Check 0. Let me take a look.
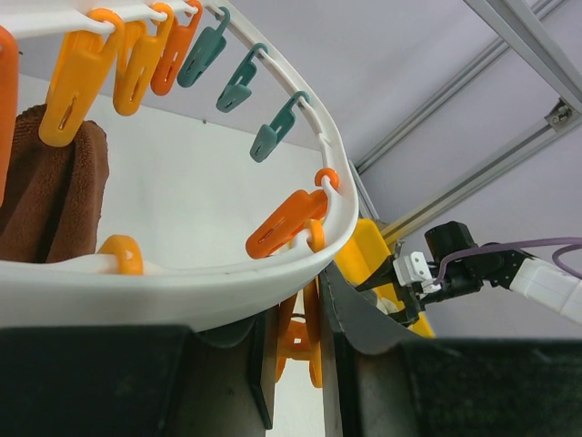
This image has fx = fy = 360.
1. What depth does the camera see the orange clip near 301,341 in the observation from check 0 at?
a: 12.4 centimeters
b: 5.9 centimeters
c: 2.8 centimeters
a: 12.4 centimeters
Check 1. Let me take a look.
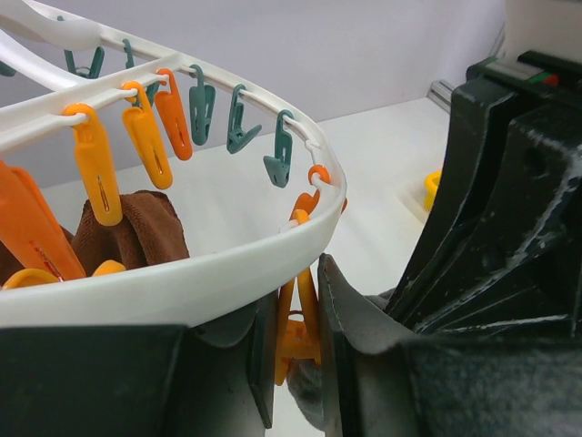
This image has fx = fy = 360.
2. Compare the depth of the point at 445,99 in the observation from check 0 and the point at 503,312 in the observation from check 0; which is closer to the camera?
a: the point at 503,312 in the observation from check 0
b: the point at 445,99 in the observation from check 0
a: the point at 503,312 in the observation from check 0
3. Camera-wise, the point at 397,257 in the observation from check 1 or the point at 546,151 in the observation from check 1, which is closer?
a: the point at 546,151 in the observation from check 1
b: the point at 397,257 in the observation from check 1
a: the point at 546,151 in the observation from check 1
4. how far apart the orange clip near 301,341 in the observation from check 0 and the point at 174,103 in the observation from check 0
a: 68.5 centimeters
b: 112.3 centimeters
a: 68.5 centimeters
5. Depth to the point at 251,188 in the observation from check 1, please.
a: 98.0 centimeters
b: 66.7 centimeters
b: 66.7 centimeters
